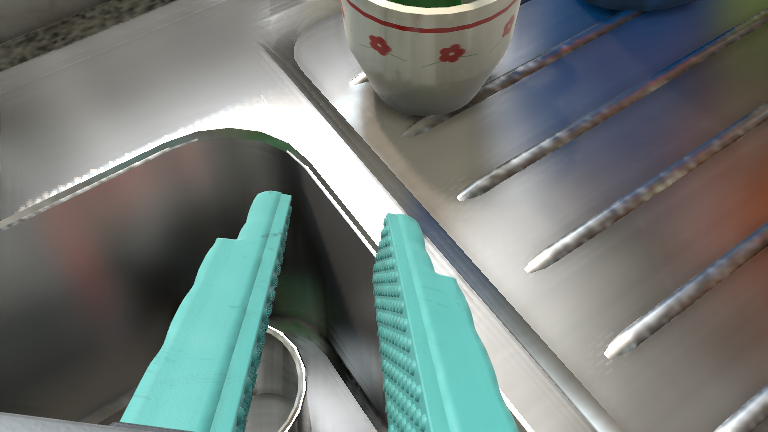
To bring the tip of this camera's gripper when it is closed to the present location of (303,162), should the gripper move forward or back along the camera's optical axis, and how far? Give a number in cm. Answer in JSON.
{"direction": "forward", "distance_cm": 8.2}

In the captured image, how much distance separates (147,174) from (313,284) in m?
0.12

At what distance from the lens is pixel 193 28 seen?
1.120 ft

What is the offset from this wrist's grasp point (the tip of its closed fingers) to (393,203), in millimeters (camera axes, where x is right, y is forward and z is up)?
(21, 65, 12)

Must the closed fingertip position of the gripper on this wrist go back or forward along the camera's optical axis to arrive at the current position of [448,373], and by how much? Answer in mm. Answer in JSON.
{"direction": "back", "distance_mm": 88}

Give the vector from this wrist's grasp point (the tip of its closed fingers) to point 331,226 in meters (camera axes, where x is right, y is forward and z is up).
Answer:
(-0.008, 0.087, 0.002)

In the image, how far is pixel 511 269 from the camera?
25.9cm

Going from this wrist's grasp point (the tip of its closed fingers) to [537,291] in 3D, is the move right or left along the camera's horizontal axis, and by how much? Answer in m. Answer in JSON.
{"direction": "right", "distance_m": 0.079}

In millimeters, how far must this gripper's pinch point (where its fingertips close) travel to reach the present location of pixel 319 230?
109

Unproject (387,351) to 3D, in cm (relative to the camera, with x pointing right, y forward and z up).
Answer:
(0.1, 15.5, -3.4)

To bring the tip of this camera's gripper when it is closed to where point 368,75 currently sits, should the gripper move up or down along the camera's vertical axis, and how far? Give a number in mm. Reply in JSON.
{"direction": "up", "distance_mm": 73}

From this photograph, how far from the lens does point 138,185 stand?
300 millimetres

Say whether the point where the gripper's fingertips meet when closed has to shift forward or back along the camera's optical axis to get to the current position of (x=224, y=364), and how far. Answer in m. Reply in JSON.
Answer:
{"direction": "back", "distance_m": 0.101}

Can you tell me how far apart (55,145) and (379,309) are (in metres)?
0.20

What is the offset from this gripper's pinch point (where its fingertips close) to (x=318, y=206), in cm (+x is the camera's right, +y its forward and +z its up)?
(-1.4, 9.0, 1.1)

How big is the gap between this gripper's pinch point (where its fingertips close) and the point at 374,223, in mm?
60

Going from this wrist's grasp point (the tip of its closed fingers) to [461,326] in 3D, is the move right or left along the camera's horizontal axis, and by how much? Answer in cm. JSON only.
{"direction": "right", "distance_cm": 3.4}

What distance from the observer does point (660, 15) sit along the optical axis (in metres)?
0.35

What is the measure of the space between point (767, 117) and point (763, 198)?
0.164ft

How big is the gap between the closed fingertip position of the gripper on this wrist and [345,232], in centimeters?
7.3
